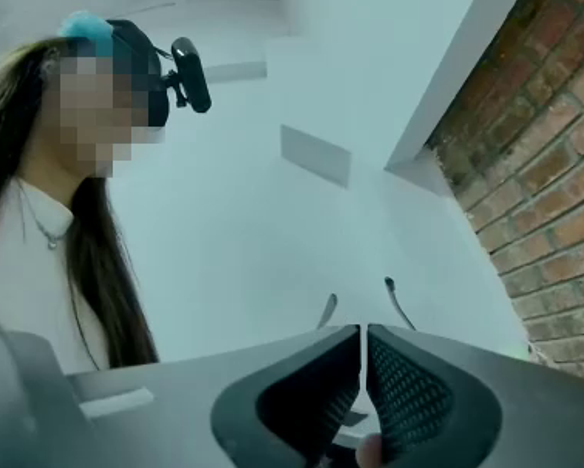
Q1. Which is the closer of the two, the surface at (370, 181) or the surface at (268, 269)?
A1. The surface at (370, 181).

Q2. How far is the surface at (459, 47) from the surface at (227, 51)? (Unit: cm)
A2. 104.0cm.

Q3. Find the distance between the surface at (436, 113) and the camera. (Unit: cm)
A3. 38.2cm.

Q4. Work out which of the surface at (323, 141) and the surface at (467, 203) is closer to the camera.
A4. The surface at (467, 203).

Q5. Is the surface at (227, 51) more in the foreground than the surface at (459, 47)?
A5. No.

Q6. Let me check the distance from the surface at (323, 141) to the surface at (268, 269). (Unit: cm)
A6. 37.3cm.

Q7. need distance the surface at (467, 203) to the surface at (370, 181)
(Unit: cm)
A7. 25.5cm.

